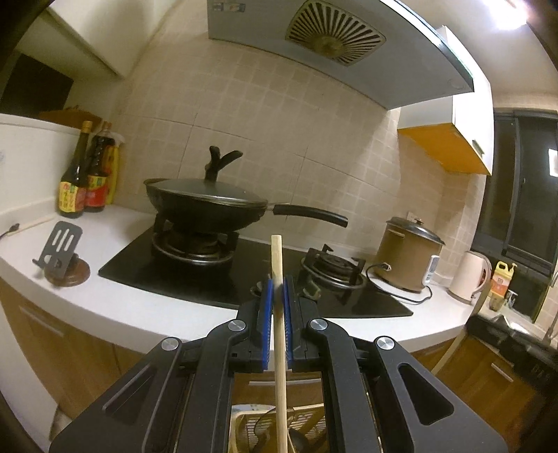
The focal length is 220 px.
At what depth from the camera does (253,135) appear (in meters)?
0.740

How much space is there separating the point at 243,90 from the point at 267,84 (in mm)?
98

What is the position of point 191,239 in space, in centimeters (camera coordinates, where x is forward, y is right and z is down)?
(47.8, -20.4, 2.0)

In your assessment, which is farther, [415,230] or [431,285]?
[431,285]

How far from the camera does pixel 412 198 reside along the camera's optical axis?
3.271ft

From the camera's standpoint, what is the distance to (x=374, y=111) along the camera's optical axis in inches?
32.40

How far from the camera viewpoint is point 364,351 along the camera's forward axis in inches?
2.63

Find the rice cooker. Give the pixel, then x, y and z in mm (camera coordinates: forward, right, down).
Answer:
[410, 258], at (664, 472, 98)

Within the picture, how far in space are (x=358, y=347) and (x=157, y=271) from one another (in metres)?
0.380

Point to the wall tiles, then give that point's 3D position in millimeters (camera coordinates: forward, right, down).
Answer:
[279, 115], at (741, 3, -443)

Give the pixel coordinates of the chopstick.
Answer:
[279,314]

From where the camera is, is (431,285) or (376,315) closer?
(376,315)

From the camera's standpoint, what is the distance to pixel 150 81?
22.43 inches

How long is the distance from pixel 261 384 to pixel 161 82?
0.975 metres

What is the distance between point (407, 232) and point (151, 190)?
0.783 meters

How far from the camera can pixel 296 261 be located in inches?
26.16

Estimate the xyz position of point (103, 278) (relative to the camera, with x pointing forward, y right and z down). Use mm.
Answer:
(259, -289, 78)

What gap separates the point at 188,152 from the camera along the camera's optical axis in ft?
2.292

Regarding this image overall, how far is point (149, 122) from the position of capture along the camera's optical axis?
2.043 feet

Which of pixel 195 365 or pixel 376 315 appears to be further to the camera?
pixel 376 315

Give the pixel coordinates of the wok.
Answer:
[206,206]
